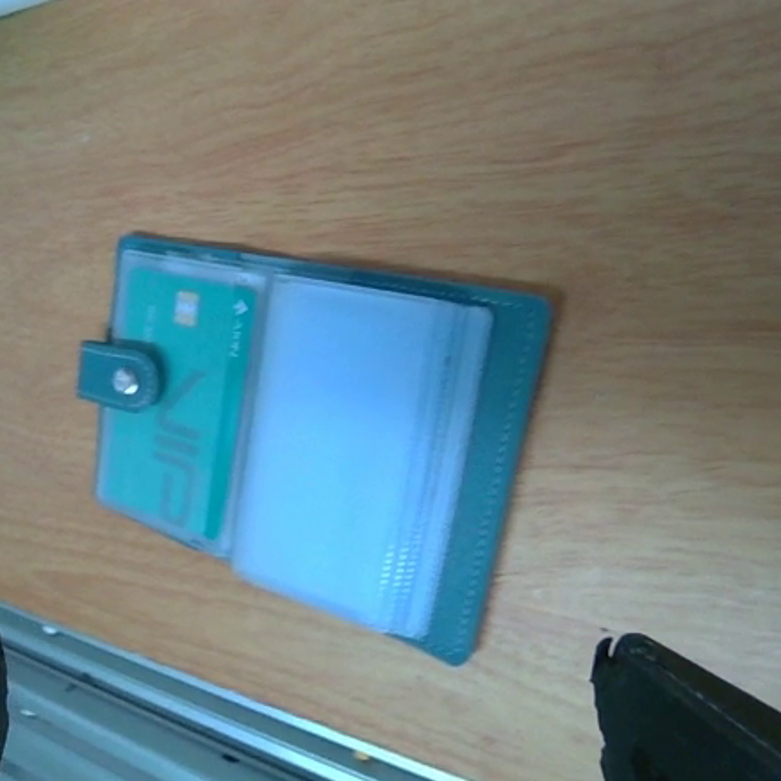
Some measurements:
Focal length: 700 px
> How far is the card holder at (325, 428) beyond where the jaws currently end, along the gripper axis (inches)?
4.5 in.
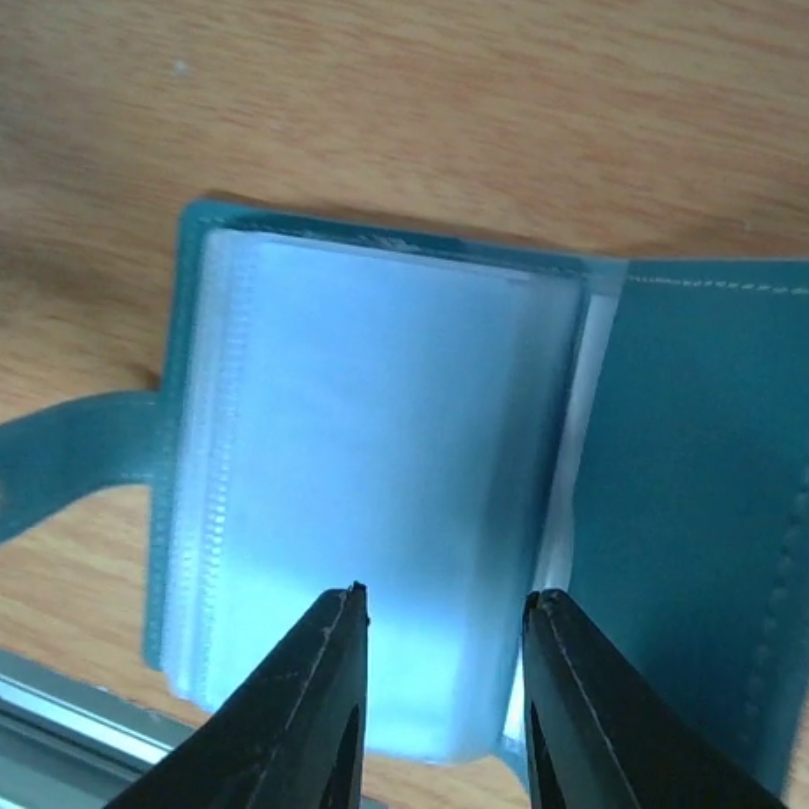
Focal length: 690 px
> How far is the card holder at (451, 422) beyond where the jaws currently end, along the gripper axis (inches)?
1.5 in.
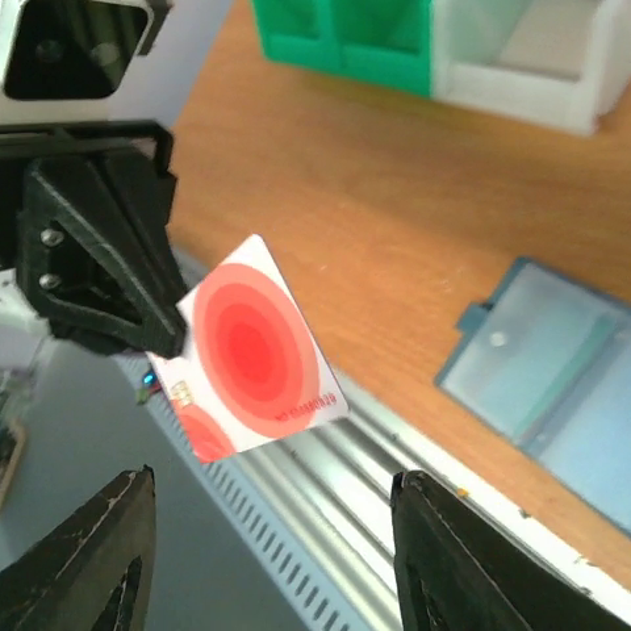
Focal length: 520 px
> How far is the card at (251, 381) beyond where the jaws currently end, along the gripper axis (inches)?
2.3 in.
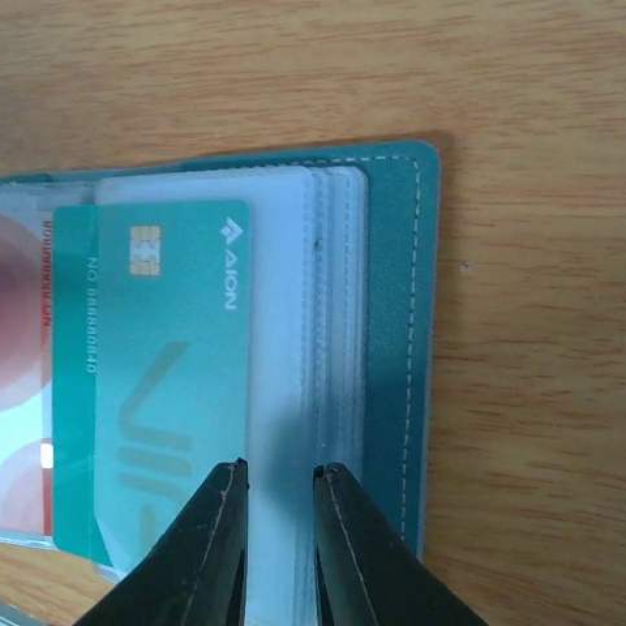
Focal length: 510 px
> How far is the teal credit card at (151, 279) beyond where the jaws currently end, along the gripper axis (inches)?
1.3 in.
